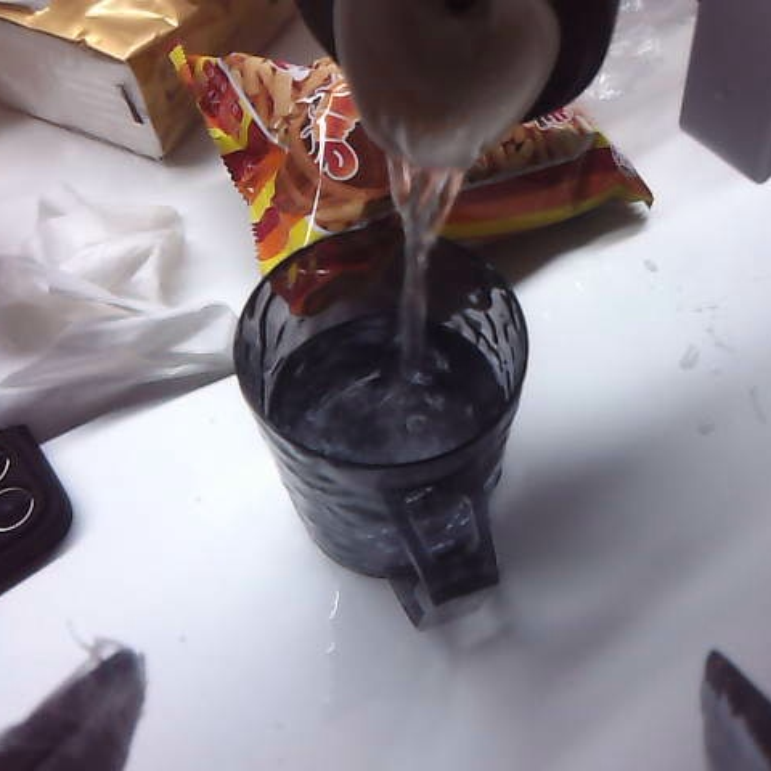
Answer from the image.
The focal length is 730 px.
Q: Forward gap along the gripper's axis between gripper tips and the cup near <403, 521>?
A: 93 millimetres
Q: sideways move needed to align with the cup near <403, 521>?
A: left by 14 millimetres
